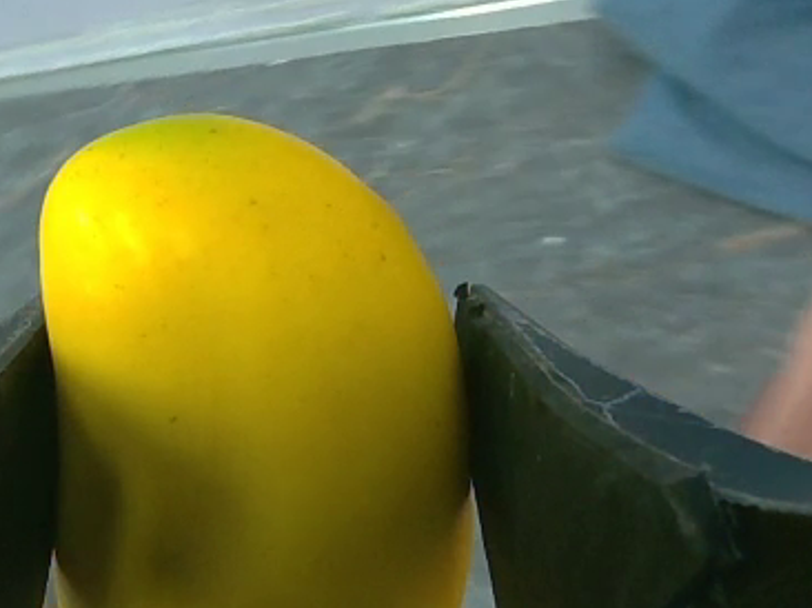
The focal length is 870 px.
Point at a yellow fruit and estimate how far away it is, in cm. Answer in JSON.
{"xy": [267, 495], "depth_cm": 10.5}
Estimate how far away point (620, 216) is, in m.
0.454
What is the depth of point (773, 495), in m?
0.060
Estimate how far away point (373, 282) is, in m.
0.114
